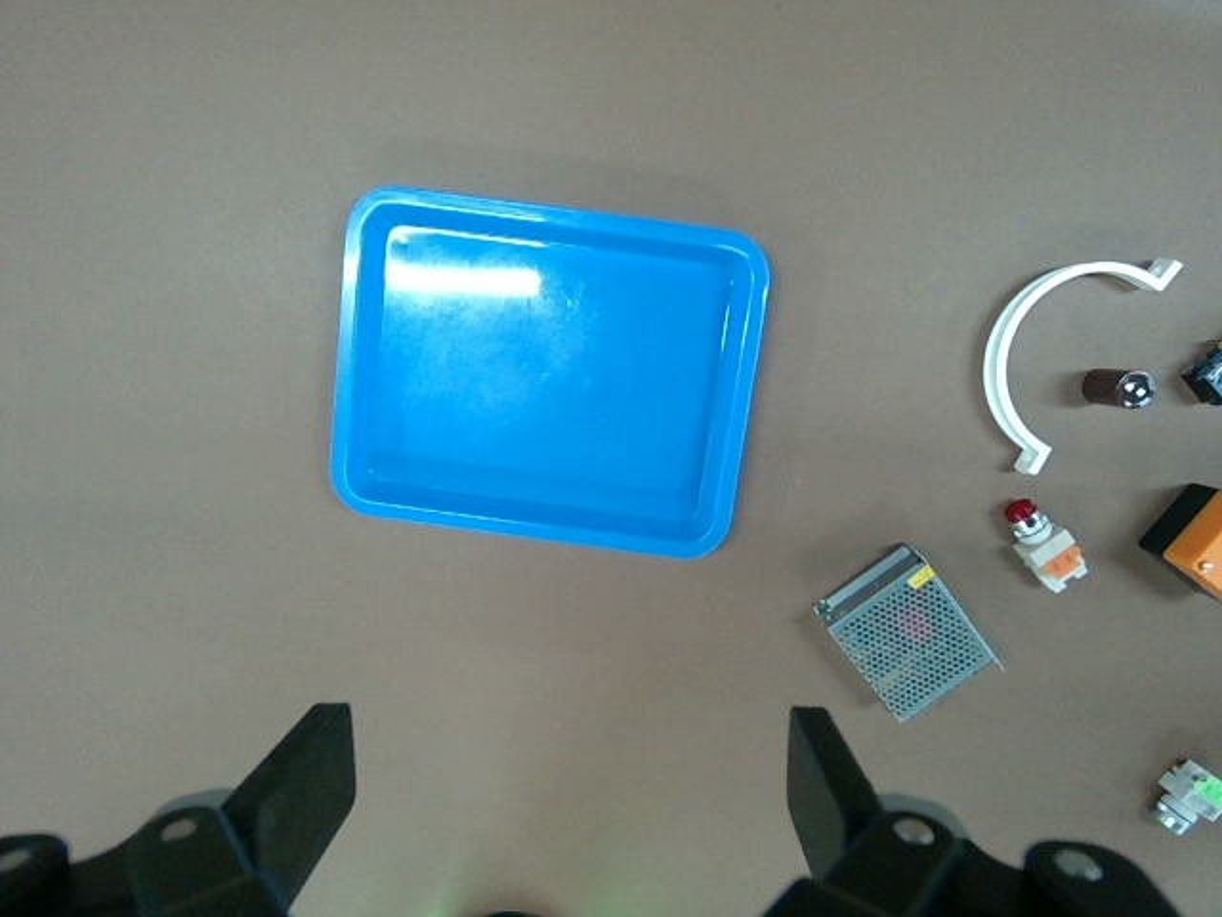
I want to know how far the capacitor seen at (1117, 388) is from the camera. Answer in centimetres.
57.0 centimetres
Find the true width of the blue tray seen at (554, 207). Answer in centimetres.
33.5 centimetres
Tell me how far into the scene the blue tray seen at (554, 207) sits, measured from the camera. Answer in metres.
0.599 metres
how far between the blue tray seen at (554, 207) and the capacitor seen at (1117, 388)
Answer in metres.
0.466 metres
